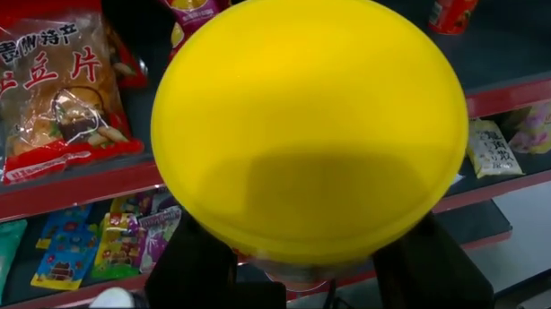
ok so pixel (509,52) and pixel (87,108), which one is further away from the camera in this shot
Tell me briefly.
That would be pixel (509,52).
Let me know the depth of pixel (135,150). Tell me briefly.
It's roughly 0.383 metres from the lens.
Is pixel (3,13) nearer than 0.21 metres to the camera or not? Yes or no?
no
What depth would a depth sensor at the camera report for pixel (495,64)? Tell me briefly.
0.474 metres.
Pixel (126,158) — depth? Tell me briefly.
It's 0.378 metres away.
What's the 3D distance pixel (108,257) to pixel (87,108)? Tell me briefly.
Estimated: 0.489 metres.
